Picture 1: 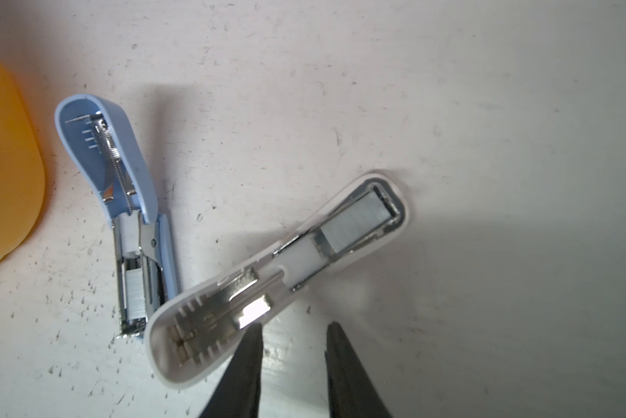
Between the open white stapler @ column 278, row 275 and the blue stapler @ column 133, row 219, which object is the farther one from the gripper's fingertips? blue stapler
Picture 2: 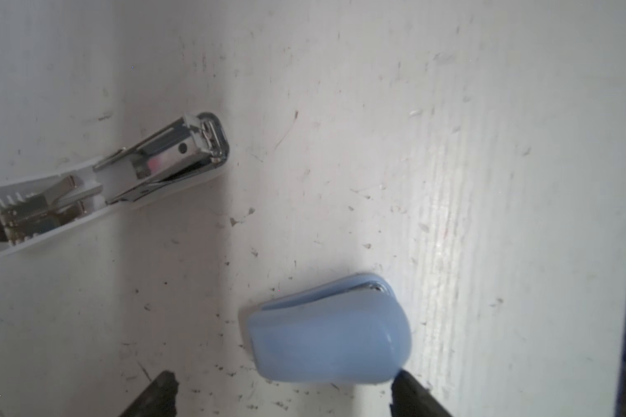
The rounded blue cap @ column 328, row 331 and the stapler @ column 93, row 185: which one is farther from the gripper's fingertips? stapler
